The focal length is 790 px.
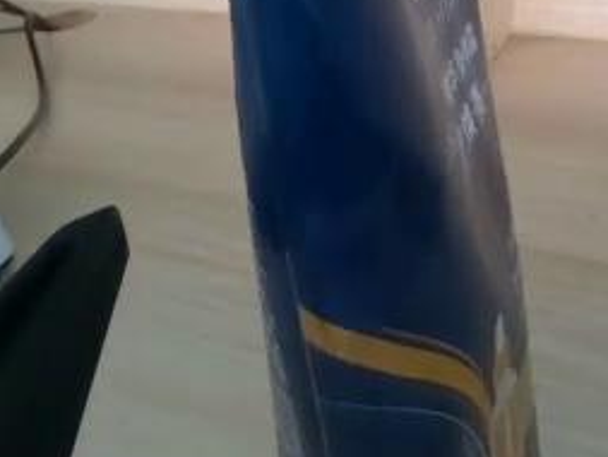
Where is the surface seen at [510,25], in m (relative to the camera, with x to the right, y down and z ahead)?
(0.121, -0.118, 0.455)

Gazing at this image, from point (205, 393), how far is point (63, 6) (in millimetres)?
479

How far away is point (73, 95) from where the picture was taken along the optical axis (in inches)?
20.49

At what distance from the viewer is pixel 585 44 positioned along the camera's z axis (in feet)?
1.433

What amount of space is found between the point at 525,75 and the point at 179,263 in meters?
0.223

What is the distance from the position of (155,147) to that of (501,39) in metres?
0.207

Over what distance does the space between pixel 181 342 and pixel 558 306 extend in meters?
0.140

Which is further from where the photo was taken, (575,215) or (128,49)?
(128,49)

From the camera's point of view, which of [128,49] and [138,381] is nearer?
[138,381]

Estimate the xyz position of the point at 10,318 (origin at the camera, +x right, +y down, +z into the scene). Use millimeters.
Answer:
(-34, 11, 97)

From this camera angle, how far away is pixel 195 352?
0.290 m

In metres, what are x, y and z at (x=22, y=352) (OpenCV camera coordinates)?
(-0.032, 0.014, 0.093)

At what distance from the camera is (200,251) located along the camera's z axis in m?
0.348

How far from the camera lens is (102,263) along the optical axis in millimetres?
112

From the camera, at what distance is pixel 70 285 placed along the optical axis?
0.104 metres

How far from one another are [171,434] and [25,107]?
1.065 ft

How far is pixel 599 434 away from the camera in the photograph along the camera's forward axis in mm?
232

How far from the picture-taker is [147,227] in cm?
37.2

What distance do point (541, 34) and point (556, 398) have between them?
0.268m

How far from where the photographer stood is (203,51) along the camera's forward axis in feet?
1.790
